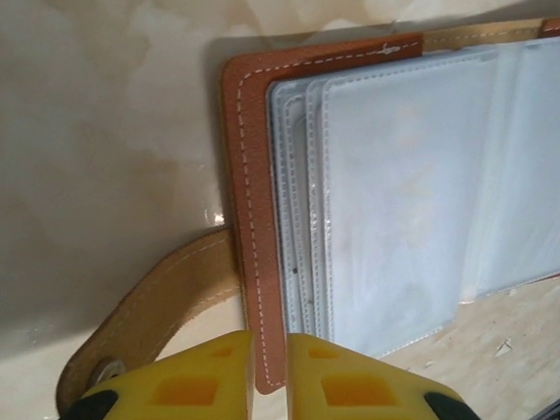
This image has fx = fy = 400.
Prompt: Along the viewing direction, how far away is pixel (202,238) in inches? Tell me briefly.
Response: Approximately 3.9 inches.

Prompt: What's the distance from my viewpoint to pixel (187,282) in inches? Answer in a sentence.
Response: That's 3.9 inches.

Prompt: Measure how far pixel (197,395) and pixel (100,329) are from each other. Report lengths in inches. Tell me briefly.
Response: Estimated: 1.1 inches.

Prompt: how far away is pixel (197,395) from the camera in this shot
Report lengths in inches. Answer in a sentence.
Response: It's roughly 2.8 inches from the lens.

Prompt: Along the viewing direction, how far away is pixel (100,329) in inches? Tell me briefly.
Response: 3.4 inches from the camera.

Prompt: Tell me the distance from the viewpoint to pixel (409,17). Report lengths in inches. Answer in a sentence.
Response: The depth is 4.1 inches.

